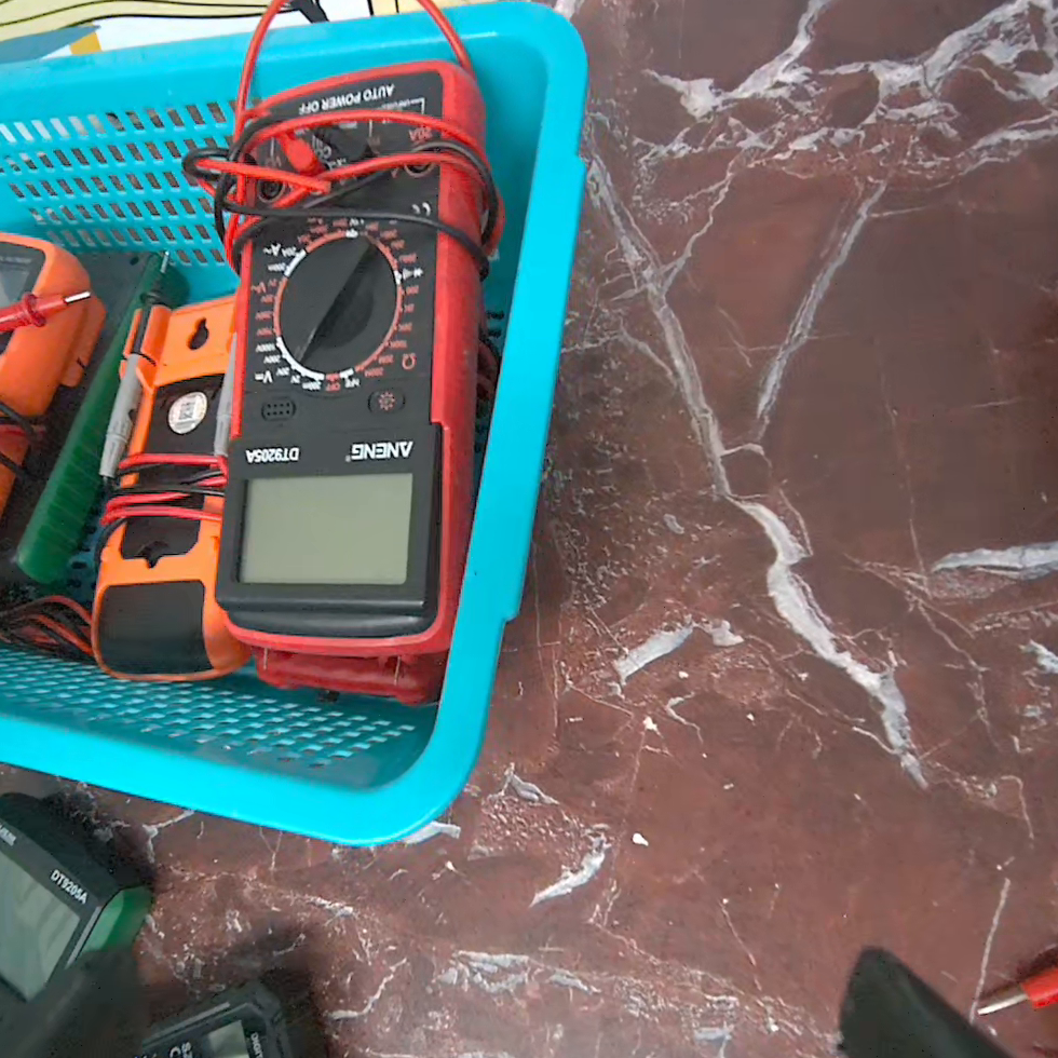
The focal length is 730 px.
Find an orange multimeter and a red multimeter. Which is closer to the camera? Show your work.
Orange multimeter: pixel (162, 627), depth ≈ 29.7 cm
Red multimeter: pixel (349, 502), depth ≈ 23.6 cm
Compare the depths: 23.6 < 29.7
Closer: red multimeter
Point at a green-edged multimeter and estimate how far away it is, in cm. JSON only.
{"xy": [39, 897], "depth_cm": 30.5}
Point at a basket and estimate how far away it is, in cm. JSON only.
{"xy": [46, 146], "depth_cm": 34.1}
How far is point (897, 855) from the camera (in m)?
0.250
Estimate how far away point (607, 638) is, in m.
0.295
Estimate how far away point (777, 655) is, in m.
0.276
